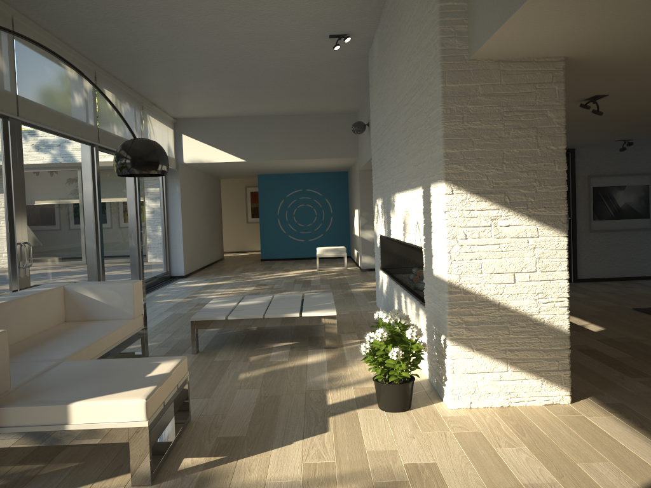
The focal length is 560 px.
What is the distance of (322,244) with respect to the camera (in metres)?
14.3

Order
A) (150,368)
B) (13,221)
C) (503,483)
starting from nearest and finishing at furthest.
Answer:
1. (503,483)
2. (150,368)
3. (13,221)

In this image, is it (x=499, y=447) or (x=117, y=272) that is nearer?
(x=499, y=447)

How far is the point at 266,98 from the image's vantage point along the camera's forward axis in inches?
360

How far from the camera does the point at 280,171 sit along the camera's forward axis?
1344cm

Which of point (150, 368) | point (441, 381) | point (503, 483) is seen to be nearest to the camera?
point (503, 483)

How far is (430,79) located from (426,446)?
6.74 ft

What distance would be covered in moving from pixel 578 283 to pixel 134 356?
635 centimetres

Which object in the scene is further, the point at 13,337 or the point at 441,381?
the point at 13,337

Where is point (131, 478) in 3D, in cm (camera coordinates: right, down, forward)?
(-82, 102, 239)

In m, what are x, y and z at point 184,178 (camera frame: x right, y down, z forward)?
(-2.79, -1.16, 11.17)

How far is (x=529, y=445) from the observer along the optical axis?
2664 mm

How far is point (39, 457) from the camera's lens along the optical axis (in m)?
2.74

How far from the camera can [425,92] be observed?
352 cm

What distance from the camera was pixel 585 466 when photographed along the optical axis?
2429 mm

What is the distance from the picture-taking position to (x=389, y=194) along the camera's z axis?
5.38 m

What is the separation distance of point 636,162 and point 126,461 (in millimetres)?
8067

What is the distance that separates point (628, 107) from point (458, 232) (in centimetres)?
273

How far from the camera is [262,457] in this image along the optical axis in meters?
2.64

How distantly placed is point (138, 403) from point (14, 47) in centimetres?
429

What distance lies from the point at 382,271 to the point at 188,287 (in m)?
4.26

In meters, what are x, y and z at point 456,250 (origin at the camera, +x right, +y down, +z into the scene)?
(0.73, 0.08, 3.15)

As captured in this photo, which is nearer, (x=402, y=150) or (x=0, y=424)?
(x=0, y=424)
